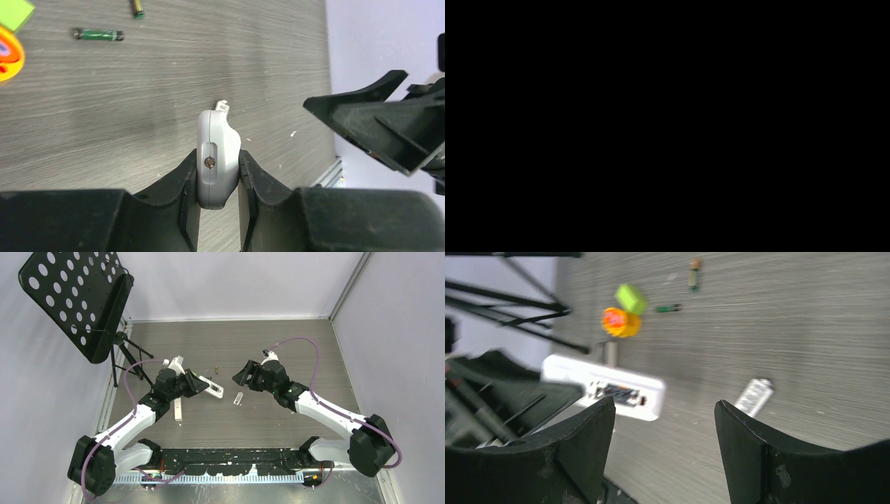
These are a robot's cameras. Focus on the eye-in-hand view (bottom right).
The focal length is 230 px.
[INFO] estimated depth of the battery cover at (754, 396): 252 mm.
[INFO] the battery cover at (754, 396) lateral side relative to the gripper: Right.
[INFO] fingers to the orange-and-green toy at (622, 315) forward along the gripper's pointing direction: 226 mm.
